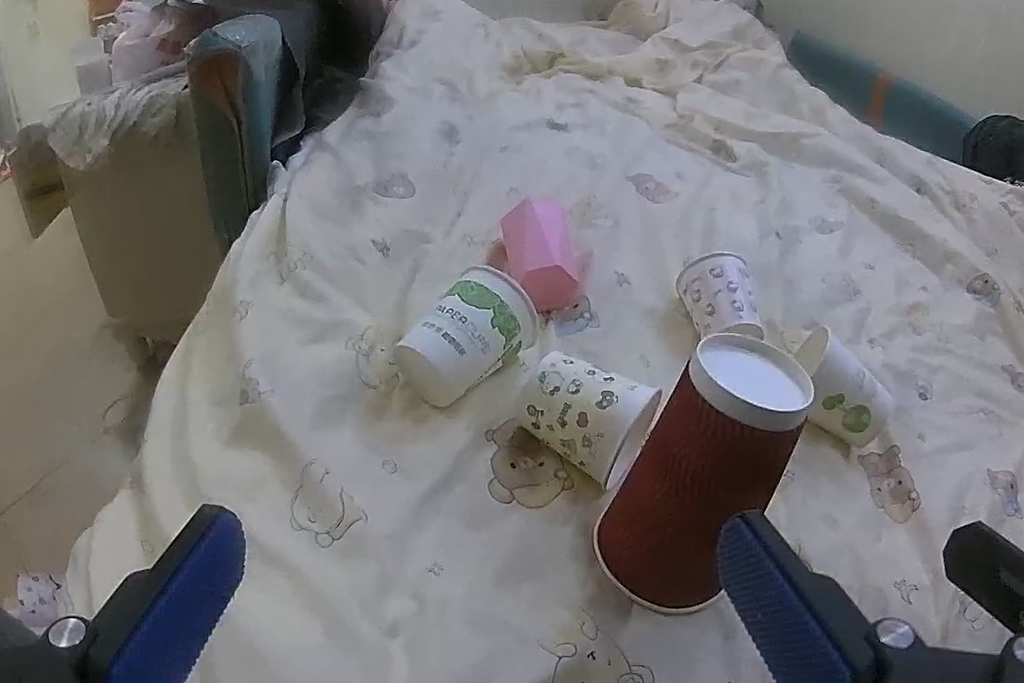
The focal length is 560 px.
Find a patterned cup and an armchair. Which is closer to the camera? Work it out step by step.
Patterned cup: at (591, 415), depth ≈ 31.4 cm
Armchair: at (177, 133), depth ≈ 70.0 cm
Comparison: 31.4 < 70.0
Answer: patterned cup
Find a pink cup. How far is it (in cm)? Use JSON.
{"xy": [541, 247], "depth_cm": 46.4}
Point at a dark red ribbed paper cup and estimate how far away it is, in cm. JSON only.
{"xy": [695, 488], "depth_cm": 23.1}
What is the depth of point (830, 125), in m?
0.926
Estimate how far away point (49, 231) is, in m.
1.508
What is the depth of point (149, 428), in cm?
33.7
